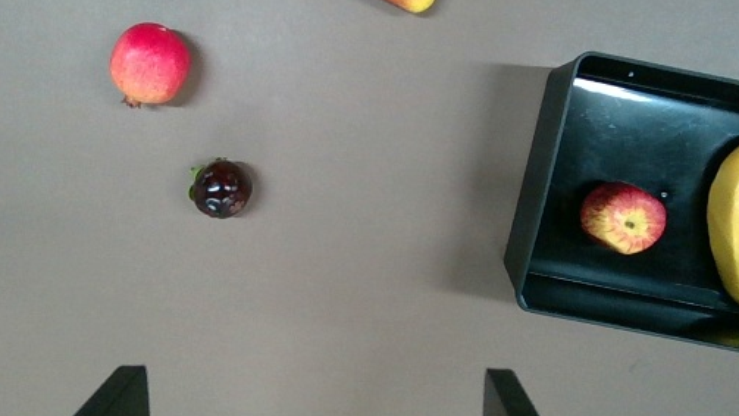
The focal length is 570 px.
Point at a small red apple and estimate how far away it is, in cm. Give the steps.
Pixel: (622, 216)
Endpoints: (608, 245), (637, 189)
Size in pixels = √((637 - 608)² + (245 - 189)²) = 63 px
Real size ≈ 6.1 cm
Distance = focal length × real size / size in pixels = 570 × 6.1 / 63 = 55.2 cm
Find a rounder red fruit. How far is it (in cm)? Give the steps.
Pixel: (149, 66)
Endpoints: (132, 26), (168, 100)
Size in pixels = √((168 - 132)² + (100 - 26)²) = 82 px
Real size ≈ 7.6 cm
Distance = focal length × real size / size in pixels = 570 × 7.6 / 82 = 52.8 cm
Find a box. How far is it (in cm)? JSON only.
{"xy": [648, 125], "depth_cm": 59.9}
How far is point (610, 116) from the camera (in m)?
0.60
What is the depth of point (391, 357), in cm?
65.1
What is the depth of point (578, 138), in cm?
60.4
